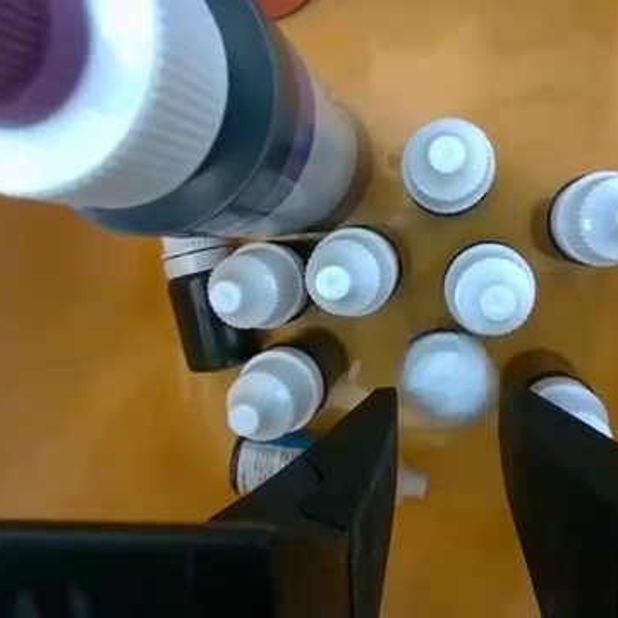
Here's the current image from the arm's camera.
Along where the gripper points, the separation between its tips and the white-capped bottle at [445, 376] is 0.5 centimeters.
